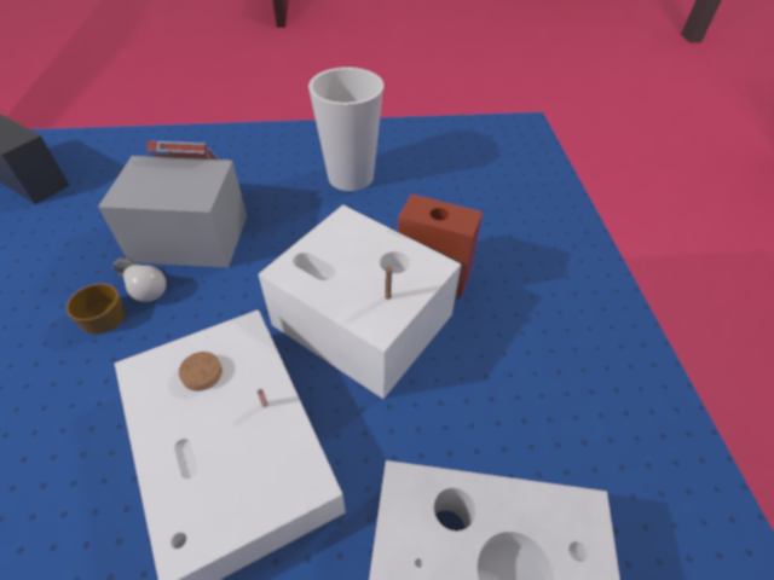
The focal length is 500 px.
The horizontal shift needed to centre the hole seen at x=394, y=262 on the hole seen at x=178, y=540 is 0.231 metres.
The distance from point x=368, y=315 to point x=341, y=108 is 0.220 metres.
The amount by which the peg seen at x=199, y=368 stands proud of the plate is 0.008 metres.
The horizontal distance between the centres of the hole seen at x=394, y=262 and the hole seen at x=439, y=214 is 0.058 metres.
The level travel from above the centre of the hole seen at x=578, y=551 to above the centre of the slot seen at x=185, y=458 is 0.241 metres.
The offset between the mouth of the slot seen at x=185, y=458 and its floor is 0.004 metres.
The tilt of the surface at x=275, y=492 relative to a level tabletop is 0°.
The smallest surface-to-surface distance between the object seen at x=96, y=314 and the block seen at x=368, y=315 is 0.128 metres.
